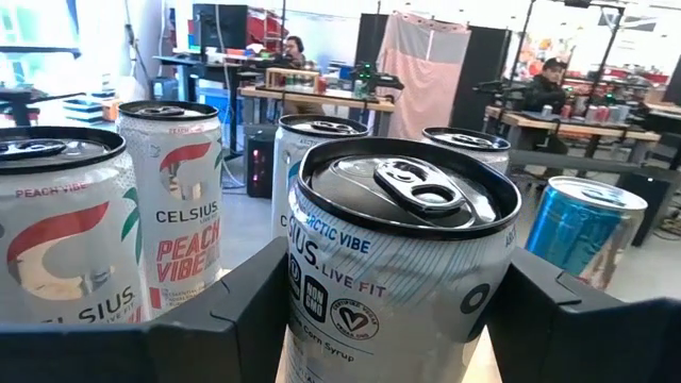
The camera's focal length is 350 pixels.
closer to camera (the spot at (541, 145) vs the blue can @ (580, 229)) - the blue can @ (580, 229)
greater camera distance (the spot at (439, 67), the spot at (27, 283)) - the spot at (439, 67)
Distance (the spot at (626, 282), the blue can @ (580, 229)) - 2.92 meters
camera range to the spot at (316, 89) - 2.99 meters
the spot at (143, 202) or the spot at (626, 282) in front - the spot at (143, 202)
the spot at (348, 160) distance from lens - 0.09 meters
